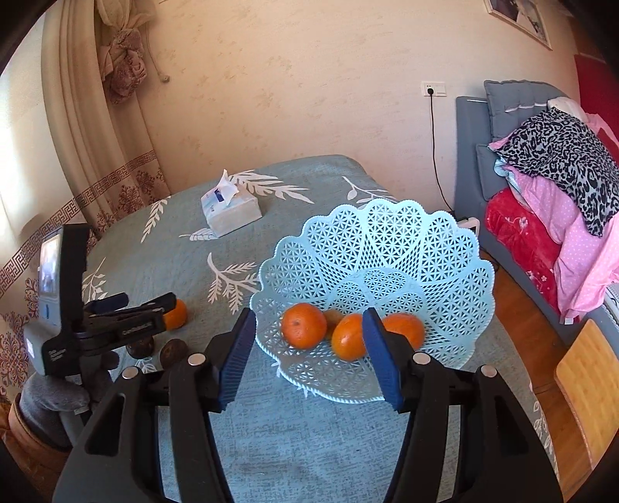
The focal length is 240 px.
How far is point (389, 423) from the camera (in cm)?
14.1
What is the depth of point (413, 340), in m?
0.162
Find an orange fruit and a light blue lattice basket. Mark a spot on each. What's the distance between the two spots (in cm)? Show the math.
Orange fruit: pixel (304, 322), depth ≈ 18.4 cm
Light blue lattice basket: pixel (390, 257), depth ≈ 26.2 cm
Difference in the image plane ≈ 11.0 cm
Depth difference = 26.2 - 18.4 = 7.8 cm
Straight-line distance = √(difference in the image plane² + depth difference²) = √(11.0² + 7.8²) = 13.5 cm
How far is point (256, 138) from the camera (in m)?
1.054
